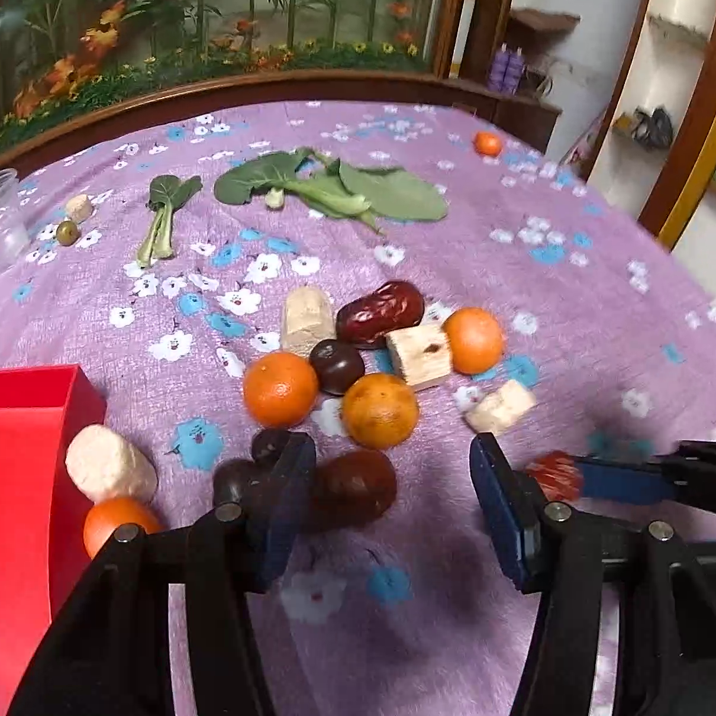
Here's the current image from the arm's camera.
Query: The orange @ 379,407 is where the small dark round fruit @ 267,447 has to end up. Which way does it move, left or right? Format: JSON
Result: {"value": "right"}
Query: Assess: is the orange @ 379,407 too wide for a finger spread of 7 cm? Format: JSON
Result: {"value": false}
